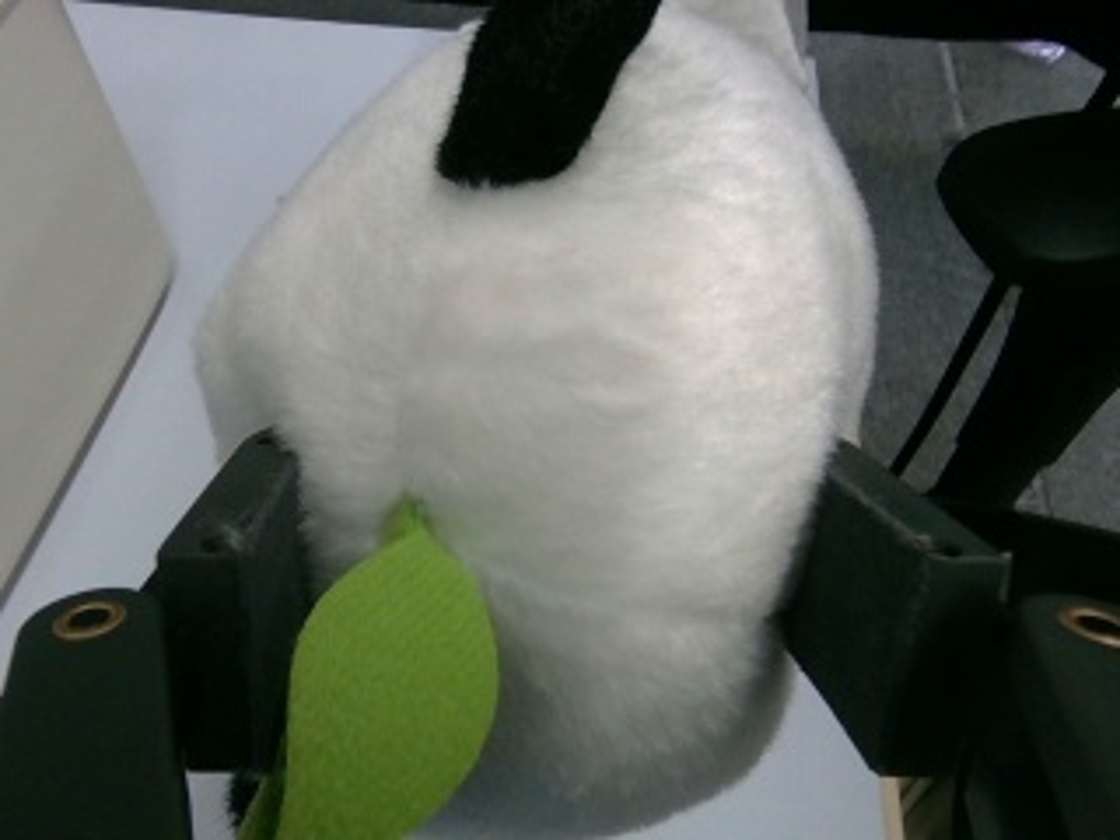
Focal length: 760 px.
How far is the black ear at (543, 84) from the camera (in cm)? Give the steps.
Physical size ≈ 1.5 cm
Endpoints: (472, 45), (598, 115)
Size in the image = √((598 - 472)² + (115 - 45)²) = 144 px
Distance = focal length × physical size / size in the image = 760 × 1.5 / 144 = 7.9 cm
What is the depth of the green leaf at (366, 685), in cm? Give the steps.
Physical size ≈ 2.0 cm
Endpoints: (293, 664), (491, 723)
Size in the image = √((491 - 293)² + (723 - 664)²) = 207 px
Distance = focal length × physical size / size in the image = 760 × 2.0 / 207 = 7.3 cm
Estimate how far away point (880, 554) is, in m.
0.073
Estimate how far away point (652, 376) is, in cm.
7.6
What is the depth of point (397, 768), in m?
0.073
